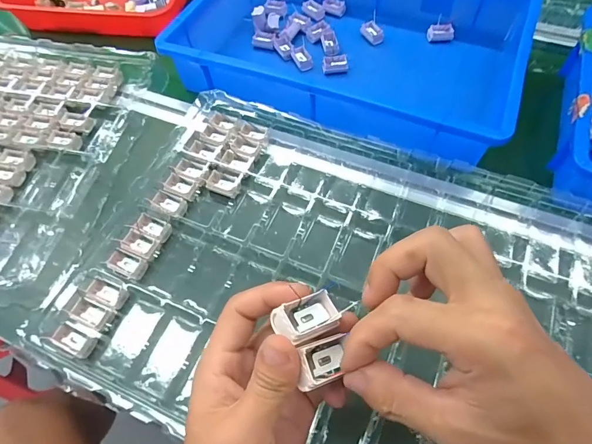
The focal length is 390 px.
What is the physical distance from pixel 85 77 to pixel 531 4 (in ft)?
1.978

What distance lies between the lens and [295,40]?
578 mm

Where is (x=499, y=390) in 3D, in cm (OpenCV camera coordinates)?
(8.4, 7.0, 16.0)

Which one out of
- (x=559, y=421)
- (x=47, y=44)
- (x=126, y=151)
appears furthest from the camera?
(x=47, y=44)

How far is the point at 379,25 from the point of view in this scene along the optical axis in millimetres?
604

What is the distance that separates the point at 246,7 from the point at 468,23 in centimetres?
34.3

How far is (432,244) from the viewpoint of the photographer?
0.596 ft

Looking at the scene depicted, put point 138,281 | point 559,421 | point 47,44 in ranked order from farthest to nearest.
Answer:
point 47,44, point 138,281, point 559,421

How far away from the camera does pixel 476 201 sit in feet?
1.388

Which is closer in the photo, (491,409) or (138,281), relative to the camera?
(491,409)

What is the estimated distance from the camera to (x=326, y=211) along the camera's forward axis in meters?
0.423

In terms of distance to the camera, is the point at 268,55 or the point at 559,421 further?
the point at 268,55

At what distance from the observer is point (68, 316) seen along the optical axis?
0.362m

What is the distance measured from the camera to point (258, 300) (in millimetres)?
219

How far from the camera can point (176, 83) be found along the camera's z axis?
22.03 inches

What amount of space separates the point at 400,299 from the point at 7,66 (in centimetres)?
63.9

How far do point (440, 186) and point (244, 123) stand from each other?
24.4cm

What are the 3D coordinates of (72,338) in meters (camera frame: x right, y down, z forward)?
(-0.206, 0.107, 0.357)

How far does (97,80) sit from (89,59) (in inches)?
1.70

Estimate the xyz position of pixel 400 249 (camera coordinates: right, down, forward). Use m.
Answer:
(0.051, 0.013, 0.189)

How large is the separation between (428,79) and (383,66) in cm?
6.8

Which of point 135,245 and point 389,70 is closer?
point 135,245

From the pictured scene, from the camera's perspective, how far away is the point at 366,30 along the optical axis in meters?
0.588
